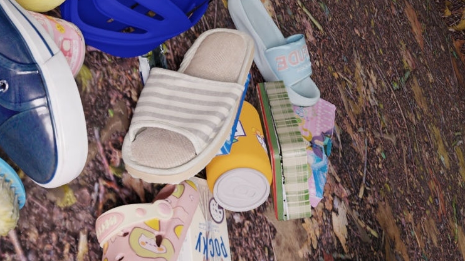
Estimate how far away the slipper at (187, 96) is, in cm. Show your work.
Edges: (219, 28), (162, 184)
Physical size across the line of sight ≈ 19.5 cm
Size in the image = √((219 - 162)² + (184 - 28)²) = 166 px
Focal length ≈ 580 px
Distance = focal length × physical size / size in the image = 580 × 19.5 / 166 = 68.1 cm
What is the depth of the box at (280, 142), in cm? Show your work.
Edges: (277, 80), (297, 219)
Physical size across the line of sight ≈ 19.5 cm
Size in the image = √((297 - 277)² + (219 - 80)²) = 140 px
Distance = focal length × physical size / size in the image = 580 × 19.5 / 140 = 80.8 cm
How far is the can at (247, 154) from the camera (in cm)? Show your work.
Edges: (259, 117), (213, 197)
Physical size across the line of sight ≈ 11.7 cm
Size in the image = √((259 - 213)² + (197 - 117)²) = 92 px
Distance = focal length × physical size / size in the image = 580 × 11.7 / 92 = 73.8 cm
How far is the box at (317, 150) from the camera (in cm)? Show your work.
Edges: (297, 106), (315, 207)
Physical size across the line of sight ≈ 17.5 cm
Size in the image = √((315 - 297)² + (207 - 106)²) = 103 px
Distance = focal length × physical size / size in the image = 580 × 17.5 / 103 = 98.5 cm
